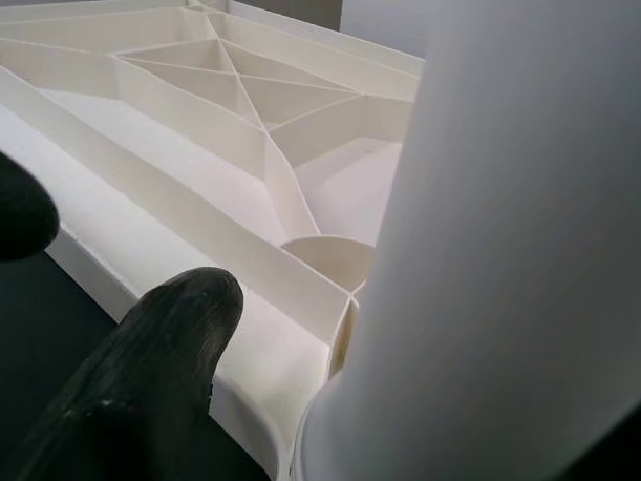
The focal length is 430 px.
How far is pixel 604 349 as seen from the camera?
0.057 meters

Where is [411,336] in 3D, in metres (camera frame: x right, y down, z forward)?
(0.012, 0.013, 0.058)

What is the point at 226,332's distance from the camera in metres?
0.084

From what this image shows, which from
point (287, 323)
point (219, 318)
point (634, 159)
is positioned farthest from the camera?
point (287, 323)

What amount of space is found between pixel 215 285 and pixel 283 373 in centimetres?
5.0

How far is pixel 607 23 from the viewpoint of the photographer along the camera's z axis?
0.047 metres

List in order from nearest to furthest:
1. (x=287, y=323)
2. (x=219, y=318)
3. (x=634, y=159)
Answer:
(x=634, y=159) → (x=219, y=318) → (x=287, y=323)

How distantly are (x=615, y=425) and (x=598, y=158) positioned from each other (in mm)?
39

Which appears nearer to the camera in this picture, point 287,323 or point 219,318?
point 219,318

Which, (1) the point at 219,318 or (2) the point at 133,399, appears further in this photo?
(1) the point at 219,318

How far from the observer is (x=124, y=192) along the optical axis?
0.181m

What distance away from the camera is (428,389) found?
2.41 inches

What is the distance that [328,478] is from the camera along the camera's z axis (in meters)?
0.070

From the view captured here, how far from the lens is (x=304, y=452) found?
0.257 ft

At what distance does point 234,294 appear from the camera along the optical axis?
9.2 cm

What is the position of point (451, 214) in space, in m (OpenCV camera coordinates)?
(0.016, -0.003, 0.053)

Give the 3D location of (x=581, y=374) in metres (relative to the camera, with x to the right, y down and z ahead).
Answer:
(0.036, 0.018, 0.058)

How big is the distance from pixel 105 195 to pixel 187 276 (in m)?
0.118

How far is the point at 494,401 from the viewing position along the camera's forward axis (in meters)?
0.061

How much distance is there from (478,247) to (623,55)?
2.6 cm

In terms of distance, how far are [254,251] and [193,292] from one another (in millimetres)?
59

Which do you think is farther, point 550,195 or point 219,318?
point 219,318

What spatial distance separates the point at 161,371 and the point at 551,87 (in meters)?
0.064
